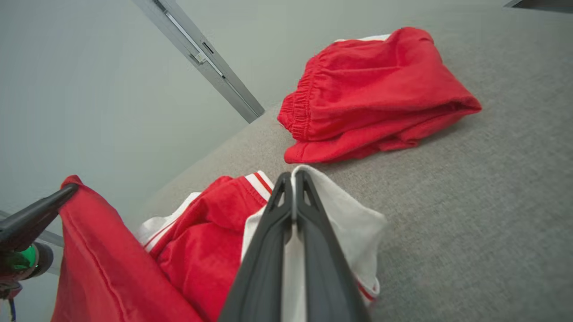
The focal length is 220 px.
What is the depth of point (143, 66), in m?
0.531
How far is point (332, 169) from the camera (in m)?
0.199
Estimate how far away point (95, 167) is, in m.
0.646
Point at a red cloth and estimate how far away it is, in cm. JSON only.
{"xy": [378, 96], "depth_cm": 16.4}
